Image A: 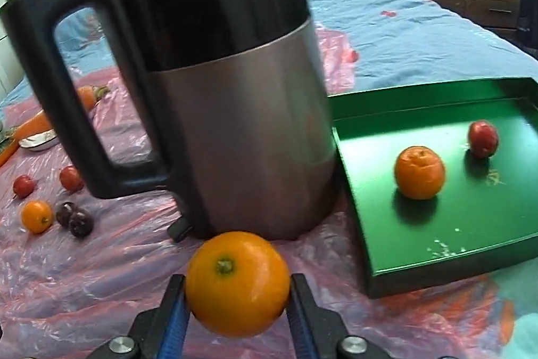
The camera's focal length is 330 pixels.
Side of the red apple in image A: right.
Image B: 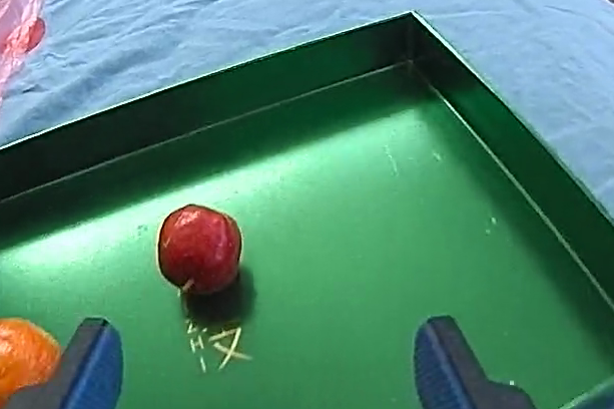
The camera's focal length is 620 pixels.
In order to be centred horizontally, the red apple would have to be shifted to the right.
